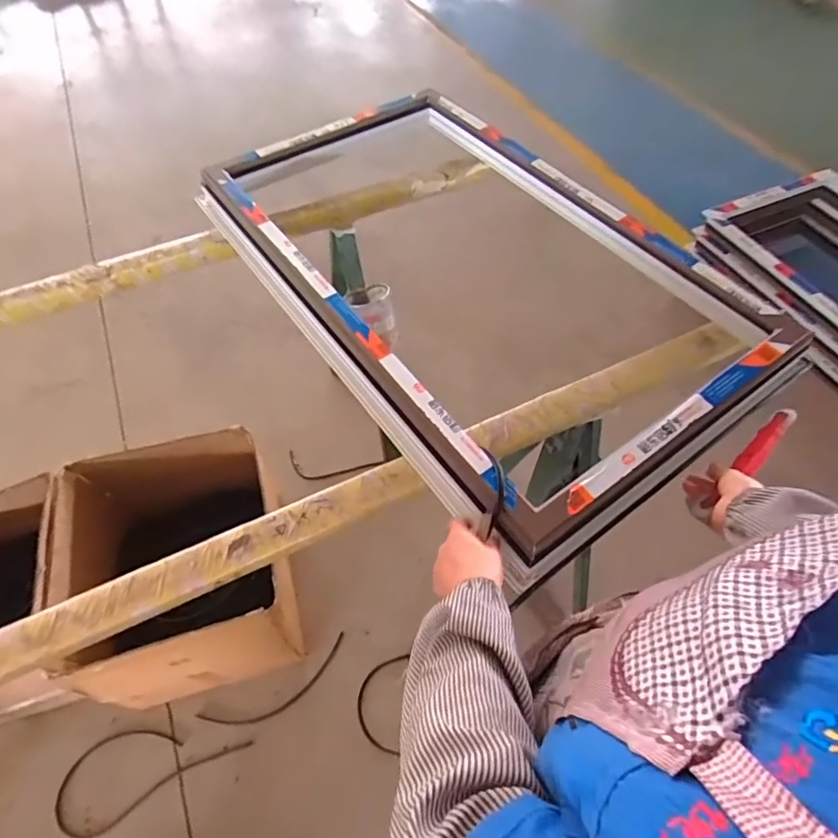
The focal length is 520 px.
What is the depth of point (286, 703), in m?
1.306
